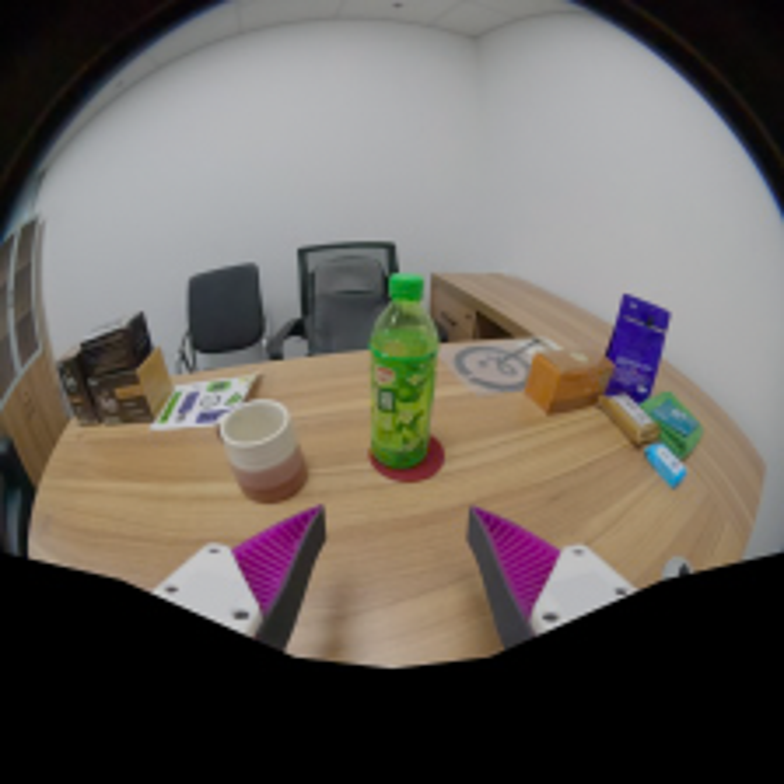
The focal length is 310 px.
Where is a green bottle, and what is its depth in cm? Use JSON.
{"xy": [404, 341], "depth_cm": 25.8}
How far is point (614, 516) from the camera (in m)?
0.256
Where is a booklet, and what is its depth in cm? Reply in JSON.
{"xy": [201, 404], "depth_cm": 43.0}
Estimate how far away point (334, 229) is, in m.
1.422
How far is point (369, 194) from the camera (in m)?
1.362
